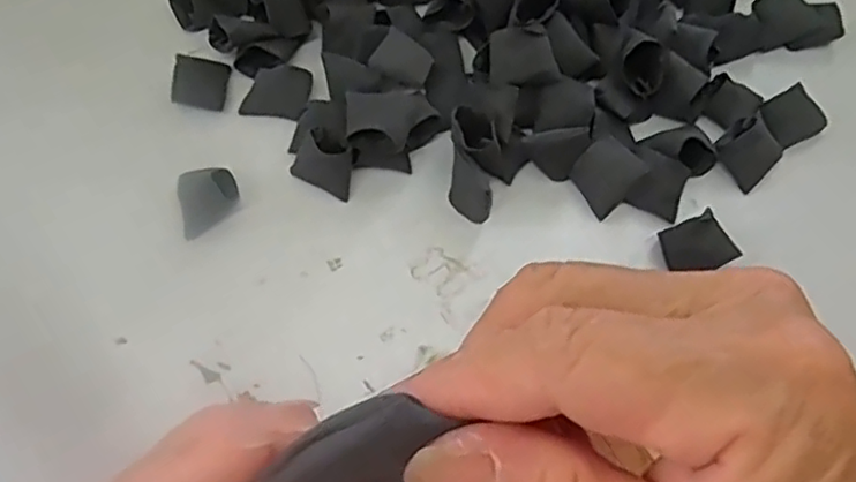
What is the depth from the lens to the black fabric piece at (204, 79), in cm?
48.4
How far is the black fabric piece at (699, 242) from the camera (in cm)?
42.0
